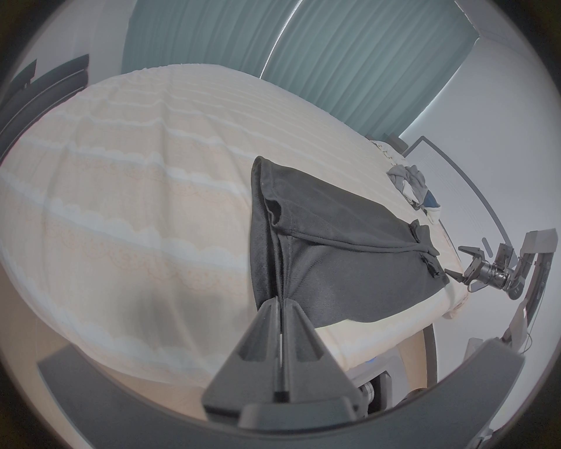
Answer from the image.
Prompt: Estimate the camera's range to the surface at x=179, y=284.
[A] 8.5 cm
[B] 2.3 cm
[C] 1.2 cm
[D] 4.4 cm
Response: [A] 8.5 cm

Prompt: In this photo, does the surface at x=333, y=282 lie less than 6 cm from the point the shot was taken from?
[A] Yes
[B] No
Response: [B] No

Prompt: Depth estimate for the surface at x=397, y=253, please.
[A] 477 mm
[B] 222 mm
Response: [B] 222 mm

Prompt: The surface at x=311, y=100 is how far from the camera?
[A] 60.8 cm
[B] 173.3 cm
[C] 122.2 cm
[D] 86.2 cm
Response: [C] 122.2 cm

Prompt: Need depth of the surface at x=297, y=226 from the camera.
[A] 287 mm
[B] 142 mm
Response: [B] 142 mm

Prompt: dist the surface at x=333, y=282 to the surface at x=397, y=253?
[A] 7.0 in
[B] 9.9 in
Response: [A] 7.0 in

